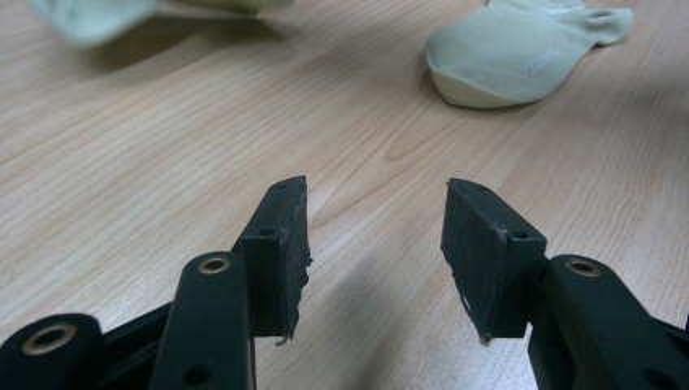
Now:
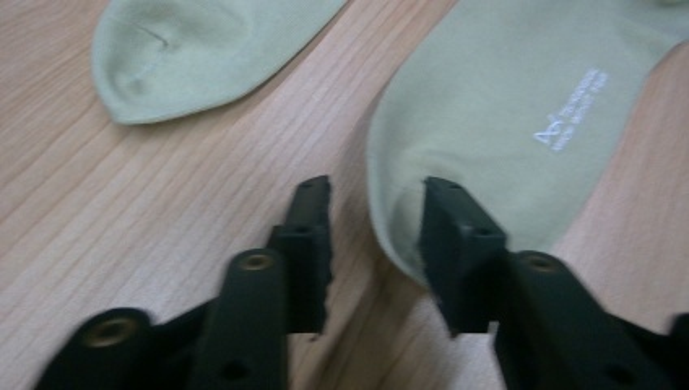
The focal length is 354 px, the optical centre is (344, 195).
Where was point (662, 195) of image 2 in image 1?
[592, 98]
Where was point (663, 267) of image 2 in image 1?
[592, 123]
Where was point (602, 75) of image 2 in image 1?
[557, 51]
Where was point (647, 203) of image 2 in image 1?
[583, 100]
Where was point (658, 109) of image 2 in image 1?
[590, 67]
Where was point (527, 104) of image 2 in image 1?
[513, 56]
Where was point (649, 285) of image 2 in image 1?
[584, 129]
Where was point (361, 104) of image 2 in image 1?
[418, 45]
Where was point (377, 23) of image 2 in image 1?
[428, 18]
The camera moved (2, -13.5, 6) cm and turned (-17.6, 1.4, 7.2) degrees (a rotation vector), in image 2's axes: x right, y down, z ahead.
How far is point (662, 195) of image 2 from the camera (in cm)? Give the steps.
Same point in image 1: (592, 98)
Lens distortion: small
With the camera's turn undone = (592, 98) rotated by (17.6, -1.4, -7.2) degrees = (595, -68)
Disparity in y = -68 − 195 = -263 px
Pixels from centre = -68 − 195 = -263 px
Depth = (focal length × move down − pixels from centre × move ahead) ÷ disparity = (354 × (-13.5) − (-263) × 6) ÷ (-263) = (-4779 − (-1578)) ÷ (-263) = -3201 ÷ (-263) = 12.2 cm
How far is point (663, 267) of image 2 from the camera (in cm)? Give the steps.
Same point in image 1: (592, 123)
Lens distortion: small
With the camera's turn undone = (592, 123) rotated by (17.6, -1.4, -7.2) degrees = (592, -35)
Disparity in y = -35 − 267 = -302 px
Pixels from centre = -35 − 195 = -230 px
Depth = (focal length × move down − pixels from centre × move ahead) ÷ disparity = (354 × (-13.5) − (-230) × 6) ÷ (-302) = (-4779 − (-1380)) ÷ (-302) = -3399 ÷ (-302) = 11.3 cm
